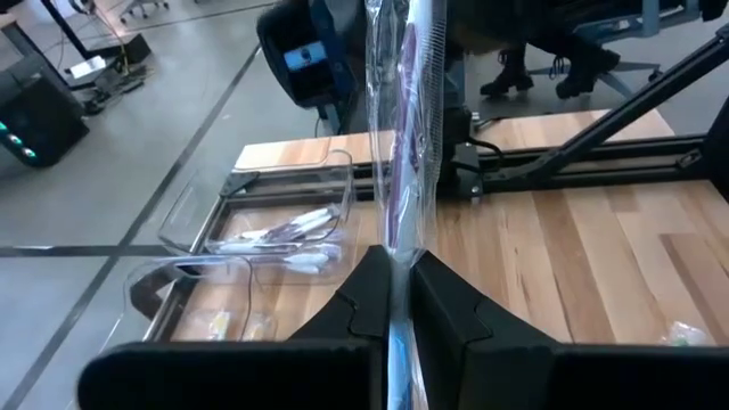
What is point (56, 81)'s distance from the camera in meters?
2.903

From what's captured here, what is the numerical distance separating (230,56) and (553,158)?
3.645 m

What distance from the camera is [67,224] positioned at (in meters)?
2.191

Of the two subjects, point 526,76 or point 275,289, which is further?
point 526,76

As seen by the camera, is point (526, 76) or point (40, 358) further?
point (526, 76)

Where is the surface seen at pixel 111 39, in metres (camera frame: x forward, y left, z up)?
(3.780, 2.649, 1.750)

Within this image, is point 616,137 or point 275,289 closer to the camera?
point 275,289

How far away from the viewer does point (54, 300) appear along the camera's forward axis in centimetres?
177.1

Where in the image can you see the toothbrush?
[401, 125]

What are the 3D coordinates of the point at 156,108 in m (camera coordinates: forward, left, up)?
(3.060, 1.756, 0.830)

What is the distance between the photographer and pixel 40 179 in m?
2.631

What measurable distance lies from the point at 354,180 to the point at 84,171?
281.6 centimetres

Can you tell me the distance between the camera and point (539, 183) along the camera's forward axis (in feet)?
1.747

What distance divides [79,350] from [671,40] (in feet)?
11.373

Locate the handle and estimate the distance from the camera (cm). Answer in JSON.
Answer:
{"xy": [398, 256], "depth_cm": 9.6}

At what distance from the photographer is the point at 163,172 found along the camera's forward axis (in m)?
2.387

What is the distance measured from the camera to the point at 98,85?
3.505 meters

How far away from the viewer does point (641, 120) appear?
0.580 metres

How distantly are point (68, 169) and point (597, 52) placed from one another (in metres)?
3.429
